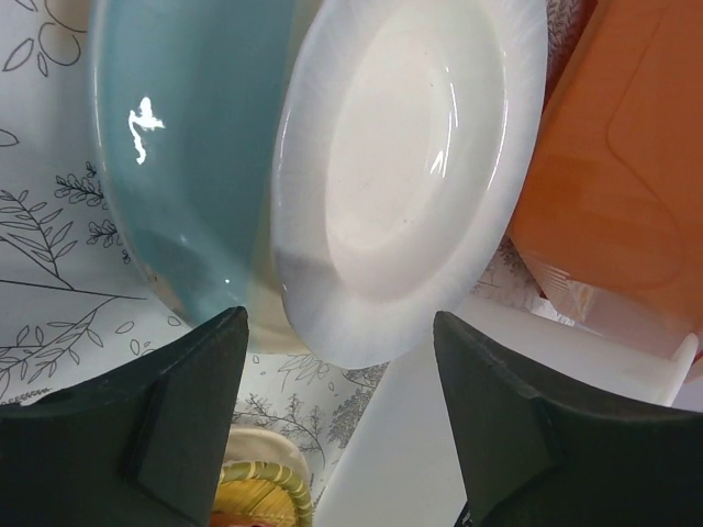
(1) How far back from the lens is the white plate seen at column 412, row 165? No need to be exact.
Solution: Approximately 21 centimetres
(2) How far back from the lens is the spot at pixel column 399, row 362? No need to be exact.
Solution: Approximately 29 centimetres
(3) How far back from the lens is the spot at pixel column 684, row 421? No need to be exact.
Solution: Approximately 4 centimetres
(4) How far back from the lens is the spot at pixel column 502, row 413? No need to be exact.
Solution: Approximately 9 centimetres
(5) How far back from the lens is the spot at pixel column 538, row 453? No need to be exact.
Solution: Approximately 7 centimetres
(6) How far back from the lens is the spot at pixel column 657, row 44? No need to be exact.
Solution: Approximately 26 centimetres
